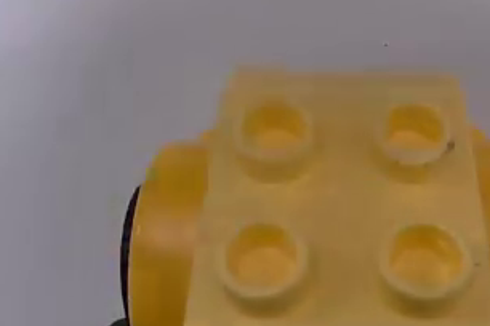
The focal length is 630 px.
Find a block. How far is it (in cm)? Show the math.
Location: (343, 283)
Endpoints: (198, 235), (487, 238)
Span in pixels = sqrt((487 - 198)^2 + (238 - 235)^2) = 289 px
True span: about 3.2 cm
Depth = focal length * true span / span in pixels = 630 * 3.2 / 289 = 7.0 cm
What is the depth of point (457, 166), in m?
0.074
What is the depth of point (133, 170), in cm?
12.9
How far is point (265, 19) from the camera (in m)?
0.157
